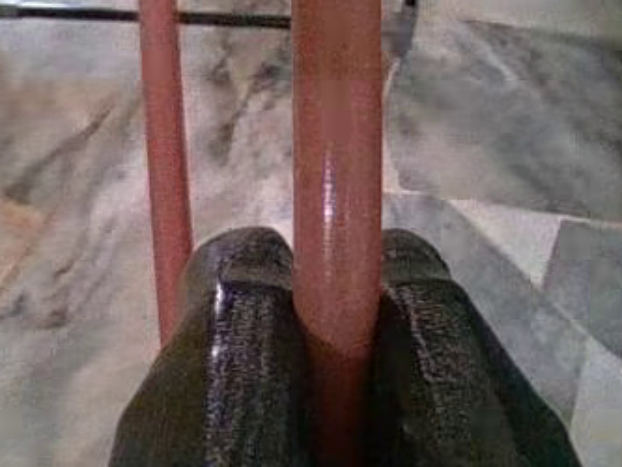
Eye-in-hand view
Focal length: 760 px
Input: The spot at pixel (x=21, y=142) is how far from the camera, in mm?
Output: Its depth is about 913 millimeters.
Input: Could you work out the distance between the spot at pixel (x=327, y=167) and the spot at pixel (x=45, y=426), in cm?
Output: I'd say 76.1 centimeters.
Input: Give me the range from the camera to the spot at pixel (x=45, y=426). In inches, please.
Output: Roughly 29.6 inches from the viewpoint.
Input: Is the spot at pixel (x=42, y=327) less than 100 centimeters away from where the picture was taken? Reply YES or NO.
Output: YES
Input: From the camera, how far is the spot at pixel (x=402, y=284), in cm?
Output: Roughly 7.7 centimeters.
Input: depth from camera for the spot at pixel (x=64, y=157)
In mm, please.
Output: I'd say 911 millimeters.
